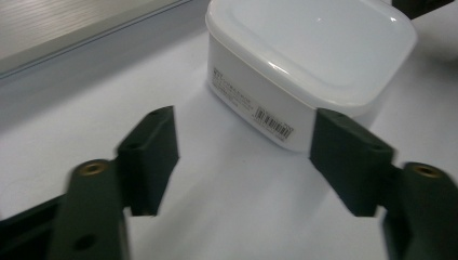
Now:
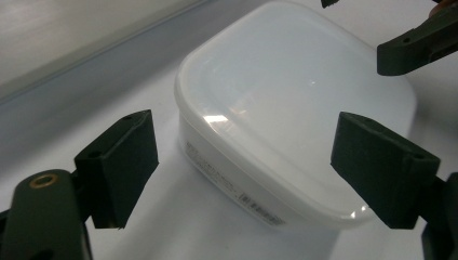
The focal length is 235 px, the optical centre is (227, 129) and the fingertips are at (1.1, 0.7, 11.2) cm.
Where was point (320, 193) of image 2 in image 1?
[328, 91]
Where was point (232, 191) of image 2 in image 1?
[249, 109]
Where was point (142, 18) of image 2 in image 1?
out of view
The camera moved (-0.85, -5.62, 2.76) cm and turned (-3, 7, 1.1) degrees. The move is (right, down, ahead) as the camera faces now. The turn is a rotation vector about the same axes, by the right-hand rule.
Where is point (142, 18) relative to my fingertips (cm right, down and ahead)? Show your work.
Match in image 1: out of view, so can't triangulate
Estimated depth ≈ 18.9 cm
Right of the camera ≈ -7.0 cm
Down from the camera ≈ -9.0 cm
Offset = (right, down, depth) - fingertips = (-7.0, -9.0, 18.9) - (1.1, 0.7, 11.2) = (-8.1, -9.7, 7.7) cm
Would closing now pinch that exact spot? no
